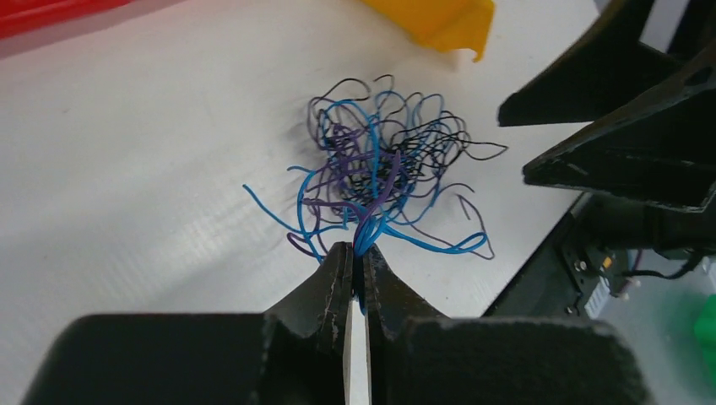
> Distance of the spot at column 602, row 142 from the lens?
about 0.176 m
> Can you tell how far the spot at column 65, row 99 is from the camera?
about 0.203 m
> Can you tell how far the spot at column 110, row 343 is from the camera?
about 0.033 m
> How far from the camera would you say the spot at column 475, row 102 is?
about 0.382 m
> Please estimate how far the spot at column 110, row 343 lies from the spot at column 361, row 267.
about 0.095 m
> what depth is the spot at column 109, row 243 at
about 0.205 m
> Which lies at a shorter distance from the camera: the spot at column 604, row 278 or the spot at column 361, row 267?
the spot at column 361, row 267
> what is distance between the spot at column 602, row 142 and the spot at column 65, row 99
about 0.286 m
